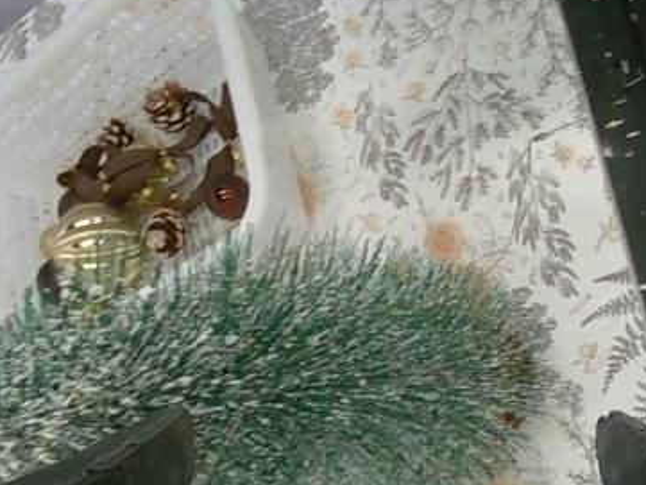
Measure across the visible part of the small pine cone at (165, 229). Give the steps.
Real size ≈ 4.0 cm
Endpoints: (165, 208), (165, 256)
Size in pixels = 256 − 208 = 48 px
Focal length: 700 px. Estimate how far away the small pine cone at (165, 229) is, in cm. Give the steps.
Depth = focal length × real size / size in pixels = 700 × 4.0 / 48 = 58.3 cm
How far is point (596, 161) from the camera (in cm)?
43.6
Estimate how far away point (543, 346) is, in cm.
43.9
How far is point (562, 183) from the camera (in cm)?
44.6
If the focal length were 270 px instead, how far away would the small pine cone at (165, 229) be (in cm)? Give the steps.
Depth = focal length × real size / size in pixels = 270 × 4.0 / 48 = 22.5 cm
